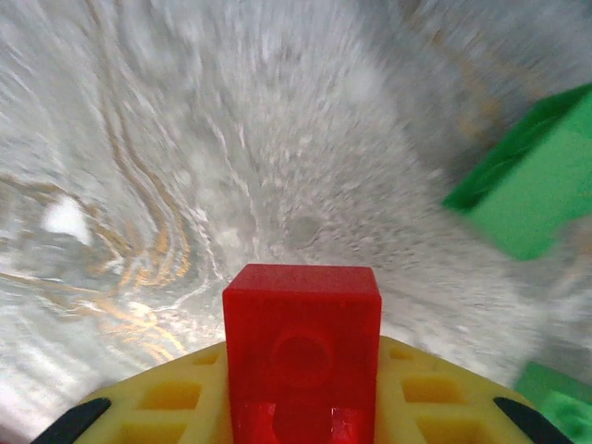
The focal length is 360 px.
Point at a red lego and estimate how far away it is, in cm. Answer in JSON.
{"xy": [302, 323], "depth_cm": 7.1}
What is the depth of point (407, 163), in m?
0.13
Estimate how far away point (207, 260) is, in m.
0.14
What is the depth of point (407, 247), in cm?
13.1
